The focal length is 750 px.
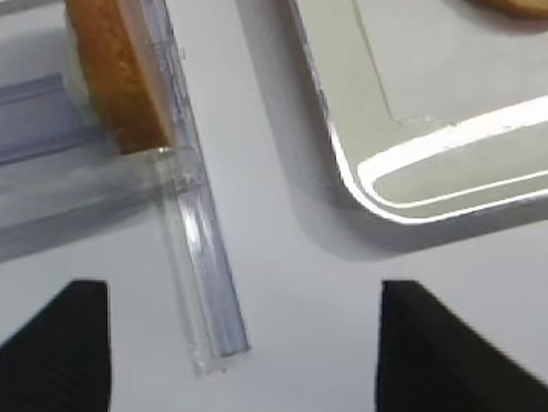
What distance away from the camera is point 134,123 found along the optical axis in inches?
10.20

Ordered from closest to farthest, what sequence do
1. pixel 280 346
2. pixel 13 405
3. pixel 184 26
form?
pixel 13 405
pixel 280 346
pixel 184 26

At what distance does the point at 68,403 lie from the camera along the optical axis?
9.6 cm

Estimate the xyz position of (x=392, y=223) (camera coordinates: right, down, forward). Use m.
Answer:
(0.051, 0.007, 0.328)

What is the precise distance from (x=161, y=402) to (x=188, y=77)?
14.1 centimetres

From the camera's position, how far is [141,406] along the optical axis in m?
0.31

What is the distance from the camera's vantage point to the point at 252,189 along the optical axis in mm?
330

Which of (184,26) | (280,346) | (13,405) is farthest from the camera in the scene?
(184,26)

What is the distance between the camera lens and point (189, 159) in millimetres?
331

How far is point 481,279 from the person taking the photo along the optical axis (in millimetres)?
325

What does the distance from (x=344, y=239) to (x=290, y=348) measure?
0.05 metres

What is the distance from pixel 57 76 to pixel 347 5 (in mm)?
138

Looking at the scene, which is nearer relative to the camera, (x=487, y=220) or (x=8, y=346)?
(x=8, y=346)

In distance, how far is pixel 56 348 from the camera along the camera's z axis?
9.2 cm

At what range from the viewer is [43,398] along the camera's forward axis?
3.39 inches

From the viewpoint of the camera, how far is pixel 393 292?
0.11m

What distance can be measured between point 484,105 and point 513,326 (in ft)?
0.32

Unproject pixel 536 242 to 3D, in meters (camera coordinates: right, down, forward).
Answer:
(0.112, 0.015, 0.329)

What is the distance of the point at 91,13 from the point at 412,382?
0.580 ft

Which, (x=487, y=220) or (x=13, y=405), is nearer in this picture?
(x=13, y=405)

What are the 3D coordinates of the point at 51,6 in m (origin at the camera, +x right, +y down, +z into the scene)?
(-0.104, -0.093, 0.345)

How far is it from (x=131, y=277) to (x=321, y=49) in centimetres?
13.3
